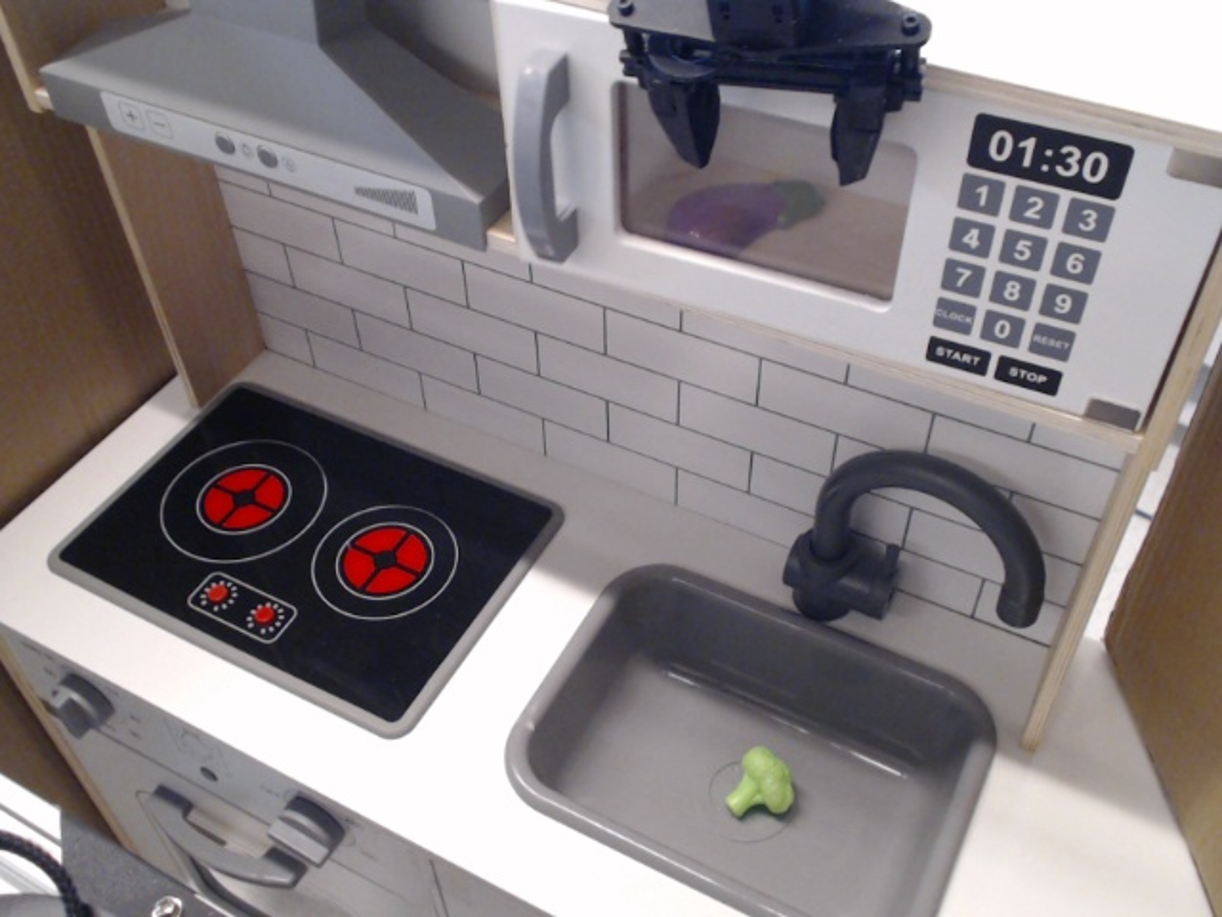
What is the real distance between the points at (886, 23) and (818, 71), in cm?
2.8
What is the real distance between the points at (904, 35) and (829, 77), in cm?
2.9
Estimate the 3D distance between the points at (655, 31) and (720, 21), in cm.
2.6
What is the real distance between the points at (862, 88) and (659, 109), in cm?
7.1
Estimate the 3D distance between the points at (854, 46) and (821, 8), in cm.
1.9
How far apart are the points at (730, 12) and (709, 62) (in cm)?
3.7
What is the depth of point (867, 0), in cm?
36.3
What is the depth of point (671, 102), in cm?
39.5
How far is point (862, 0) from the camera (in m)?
0.36
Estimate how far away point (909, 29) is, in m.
0.35
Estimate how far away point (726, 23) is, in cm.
35.7
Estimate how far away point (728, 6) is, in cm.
35.0
